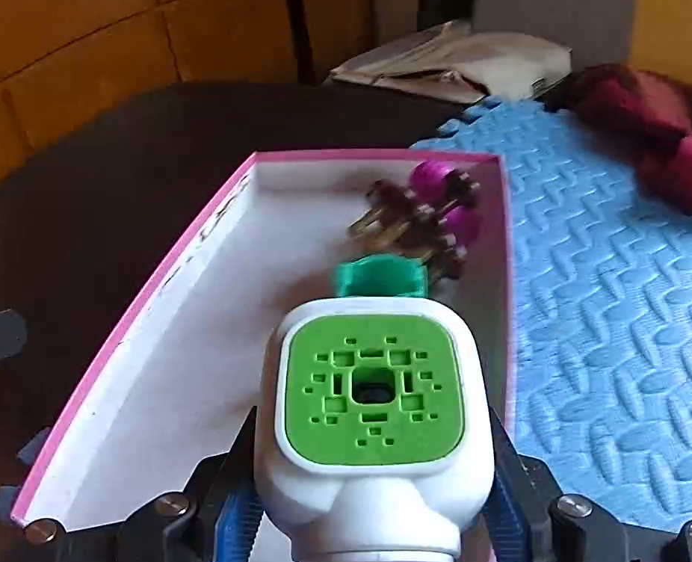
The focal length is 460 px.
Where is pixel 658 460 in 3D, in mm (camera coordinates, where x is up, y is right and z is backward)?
(-79, 137, -156)

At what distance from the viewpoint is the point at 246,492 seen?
0.088 m

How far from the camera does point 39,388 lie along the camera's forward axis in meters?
0.253

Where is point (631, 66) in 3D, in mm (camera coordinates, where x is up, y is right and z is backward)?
(445, 573, -726)

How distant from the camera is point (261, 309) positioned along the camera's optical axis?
25.7 centimetres

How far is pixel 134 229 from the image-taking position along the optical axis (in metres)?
0.392

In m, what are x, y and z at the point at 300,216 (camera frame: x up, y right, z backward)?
(0.046, -0.033, -0.322)

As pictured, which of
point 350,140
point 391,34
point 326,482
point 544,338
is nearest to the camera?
point 326,482

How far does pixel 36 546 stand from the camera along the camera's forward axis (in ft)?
0.194

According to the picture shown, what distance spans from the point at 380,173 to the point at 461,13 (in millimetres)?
929

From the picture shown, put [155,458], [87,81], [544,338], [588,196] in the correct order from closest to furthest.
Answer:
[155,458], [544,338], [588,196], [87,81]

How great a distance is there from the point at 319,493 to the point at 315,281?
196mm

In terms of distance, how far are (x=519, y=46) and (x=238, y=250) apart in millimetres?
636

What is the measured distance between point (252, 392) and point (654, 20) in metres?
0.966

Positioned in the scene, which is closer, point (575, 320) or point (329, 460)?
point (329, 460)

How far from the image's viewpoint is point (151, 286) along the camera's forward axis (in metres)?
0.244

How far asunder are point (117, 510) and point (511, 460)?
0.177 m

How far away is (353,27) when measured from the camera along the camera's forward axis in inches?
52.19

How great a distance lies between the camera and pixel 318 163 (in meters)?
0.336

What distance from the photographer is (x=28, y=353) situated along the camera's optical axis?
0.933ft

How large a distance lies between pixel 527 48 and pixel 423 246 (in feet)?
2.088

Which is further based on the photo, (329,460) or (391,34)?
(391,34)

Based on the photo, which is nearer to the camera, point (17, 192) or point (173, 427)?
point (173, 427)
